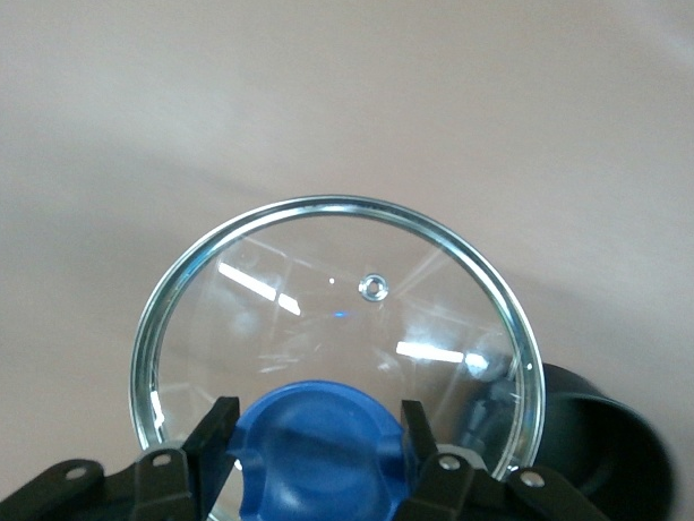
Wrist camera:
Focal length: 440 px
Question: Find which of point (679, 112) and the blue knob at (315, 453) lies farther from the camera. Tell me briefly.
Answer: Probably point (679, 112).

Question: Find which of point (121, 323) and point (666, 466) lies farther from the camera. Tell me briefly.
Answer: Probably point (121, 323).

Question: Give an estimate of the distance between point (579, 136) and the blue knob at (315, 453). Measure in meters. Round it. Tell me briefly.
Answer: Estimated: 0.39 metres.

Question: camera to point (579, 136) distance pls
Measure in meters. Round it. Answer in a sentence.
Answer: I'd say 0.40 metres.

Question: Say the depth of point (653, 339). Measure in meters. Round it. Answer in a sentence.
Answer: That's 0.41 metres.

